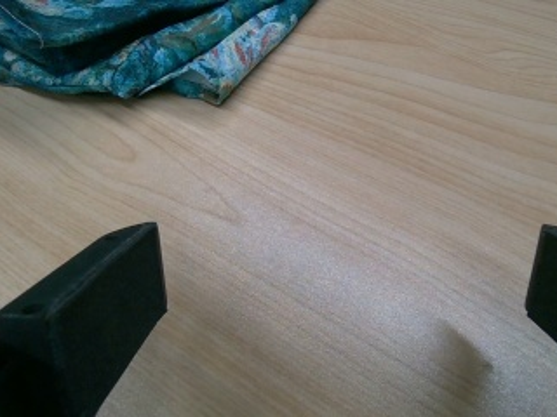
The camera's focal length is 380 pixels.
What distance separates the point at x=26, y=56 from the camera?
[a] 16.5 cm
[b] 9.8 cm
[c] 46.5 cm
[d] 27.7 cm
a
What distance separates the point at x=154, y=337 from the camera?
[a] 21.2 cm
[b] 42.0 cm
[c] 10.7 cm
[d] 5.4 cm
c
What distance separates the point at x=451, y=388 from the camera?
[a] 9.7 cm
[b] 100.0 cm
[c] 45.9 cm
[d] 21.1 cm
a
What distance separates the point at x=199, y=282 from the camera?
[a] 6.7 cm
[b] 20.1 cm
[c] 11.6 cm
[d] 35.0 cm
c
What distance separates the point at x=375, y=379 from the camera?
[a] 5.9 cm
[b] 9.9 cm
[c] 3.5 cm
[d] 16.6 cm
b
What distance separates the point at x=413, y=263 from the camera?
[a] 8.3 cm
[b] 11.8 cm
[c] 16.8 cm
b
